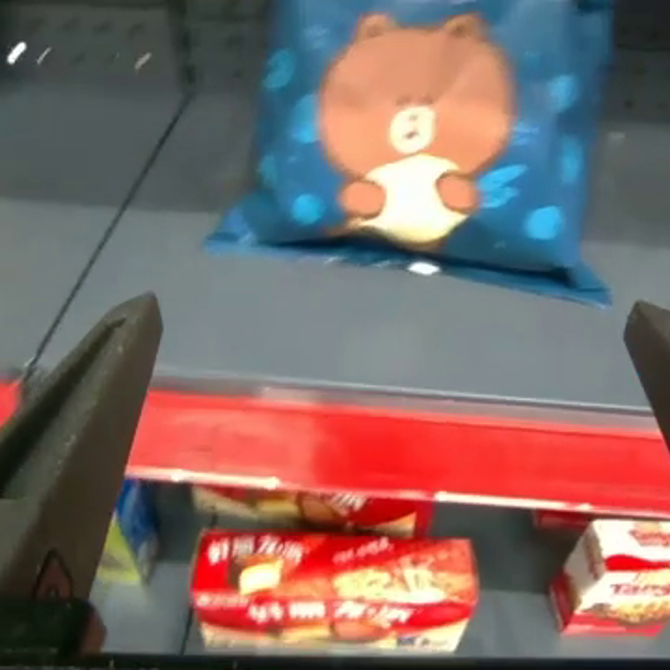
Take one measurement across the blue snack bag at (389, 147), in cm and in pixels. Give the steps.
Physical size ≈ 16.1 cm
Endpoints: (257, 146), (590, 151)
Size in the image = √((590 − 257)² + (151 − 146)²) = 333 px
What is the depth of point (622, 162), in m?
0.42
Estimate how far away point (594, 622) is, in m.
0.55
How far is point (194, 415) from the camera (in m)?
0.26
